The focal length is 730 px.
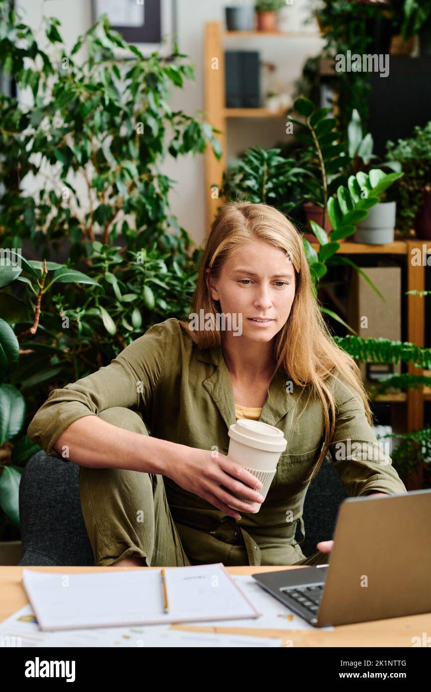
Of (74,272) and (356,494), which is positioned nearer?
(356,494)

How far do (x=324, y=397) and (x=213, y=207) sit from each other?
305cm

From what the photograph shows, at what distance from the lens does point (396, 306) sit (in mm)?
2520

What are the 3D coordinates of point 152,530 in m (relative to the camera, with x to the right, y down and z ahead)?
(-0.11, 0.31, 1.25)

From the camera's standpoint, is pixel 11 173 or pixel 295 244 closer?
pixel 295 244

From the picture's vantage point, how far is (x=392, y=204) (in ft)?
8.14

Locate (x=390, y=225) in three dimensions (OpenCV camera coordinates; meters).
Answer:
(0.60, -0.41, 2.50)

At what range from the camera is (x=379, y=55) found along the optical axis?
2781 millimetres

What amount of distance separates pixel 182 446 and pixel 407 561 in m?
0.47

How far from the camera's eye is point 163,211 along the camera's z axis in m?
2.48

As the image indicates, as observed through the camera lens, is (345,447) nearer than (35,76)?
Yes

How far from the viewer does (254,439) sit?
1.02 meters

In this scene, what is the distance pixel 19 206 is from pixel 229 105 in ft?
6.89

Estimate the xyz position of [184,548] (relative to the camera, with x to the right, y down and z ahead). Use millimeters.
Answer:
(-63, 417, 1509)

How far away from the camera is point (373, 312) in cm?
253

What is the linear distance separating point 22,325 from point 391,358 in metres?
1.05

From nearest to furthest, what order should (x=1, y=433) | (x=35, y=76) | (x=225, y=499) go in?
(x=225, y=499) → (x=1, y=433) → (x=35, y=76)

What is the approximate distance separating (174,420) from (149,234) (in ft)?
3.47

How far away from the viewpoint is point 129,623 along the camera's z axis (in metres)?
0.87

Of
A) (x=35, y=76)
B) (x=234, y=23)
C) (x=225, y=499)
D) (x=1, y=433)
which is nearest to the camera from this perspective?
(x=225, y=499)

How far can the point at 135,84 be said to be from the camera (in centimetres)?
235

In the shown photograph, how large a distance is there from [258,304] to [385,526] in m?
0.65
